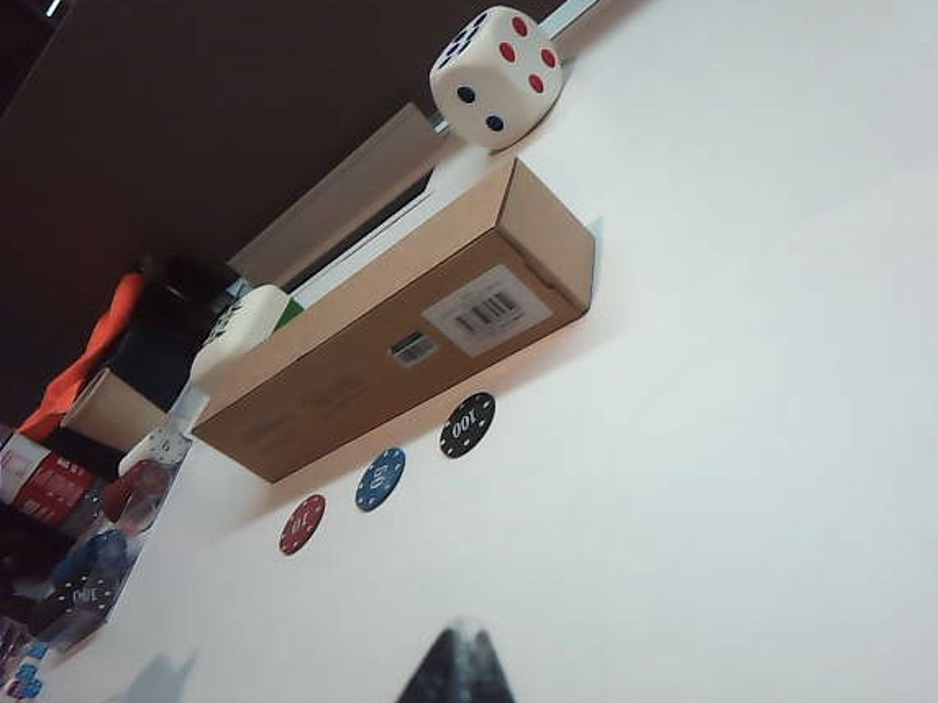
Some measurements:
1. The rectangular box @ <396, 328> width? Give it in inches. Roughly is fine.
about 4 in
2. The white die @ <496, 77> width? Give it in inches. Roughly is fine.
about 4 in
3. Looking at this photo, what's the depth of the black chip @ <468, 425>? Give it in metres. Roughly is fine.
about 0.38 m
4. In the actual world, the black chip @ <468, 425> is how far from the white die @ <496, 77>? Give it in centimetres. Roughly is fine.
about 32 cm
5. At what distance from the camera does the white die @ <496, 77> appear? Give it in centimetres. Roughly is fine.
about 58 cm
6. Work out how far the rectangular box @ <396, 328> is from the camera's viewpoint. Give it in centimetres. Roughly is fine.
about 40 cm
